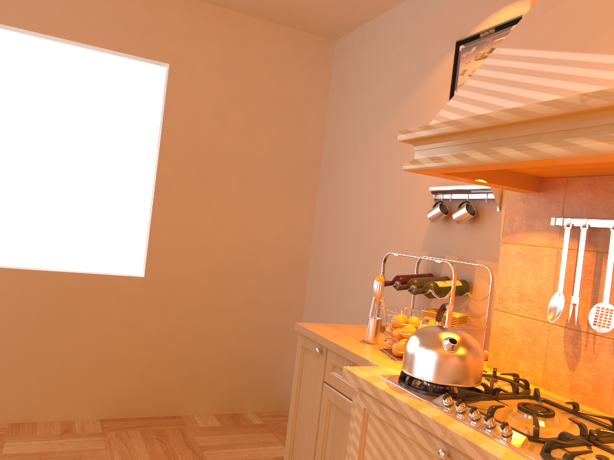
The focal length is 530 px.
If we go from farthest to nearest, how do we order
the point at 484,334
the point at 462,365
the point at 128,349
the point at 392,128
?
the point at 128,349
the point at 392,128
the point at 484,334
the point at 462,365

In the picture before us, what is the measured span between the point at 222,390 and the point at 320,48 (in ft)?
8.17

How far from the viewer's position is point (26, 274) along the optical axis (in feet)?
10.1

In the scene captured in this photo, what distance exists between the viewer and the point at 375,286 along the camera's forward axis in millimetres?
2208

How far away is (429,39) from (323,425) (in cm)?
202

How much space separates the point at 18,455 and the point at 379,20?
125 inches

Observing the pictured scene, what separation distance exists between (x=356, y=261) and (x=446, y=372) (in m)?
1.75

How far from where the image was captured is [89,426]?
10.4 feet

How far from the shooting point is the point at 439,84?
271cm

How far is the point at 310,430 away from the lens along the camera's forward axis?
2.31 metres

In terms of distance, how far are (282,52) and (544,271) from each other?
250cm

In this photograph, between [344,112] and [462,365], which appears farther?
[344,112]

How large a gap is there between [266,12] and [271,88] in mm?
485

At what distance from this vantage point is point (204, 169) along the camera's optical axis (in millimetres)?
3490

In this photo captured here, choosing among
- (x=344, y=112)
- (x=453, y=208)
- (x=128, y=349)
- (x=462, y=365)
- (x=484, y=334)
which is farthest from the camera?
(x=344, y=112)

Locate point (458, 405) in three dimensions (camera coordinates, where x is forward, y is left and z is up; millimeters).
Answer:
(1386, -395, -457)

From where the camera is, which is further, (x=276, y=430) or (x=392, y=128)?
(x=276, y=430)

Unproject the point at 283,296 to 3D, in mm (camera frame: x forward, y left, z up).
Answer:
(3774, 168, -470)

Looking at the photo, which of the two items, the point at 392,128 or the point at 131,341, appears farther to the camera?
the point at 131,341

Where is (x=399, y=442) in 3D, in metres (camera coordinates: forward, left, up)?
(1.51, -0.26, -0.60)

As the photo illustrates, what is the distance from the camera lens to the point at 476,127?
55.8 inches

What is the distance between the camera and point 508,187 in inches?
72.2

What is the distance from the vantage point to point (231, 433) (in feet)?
10.9
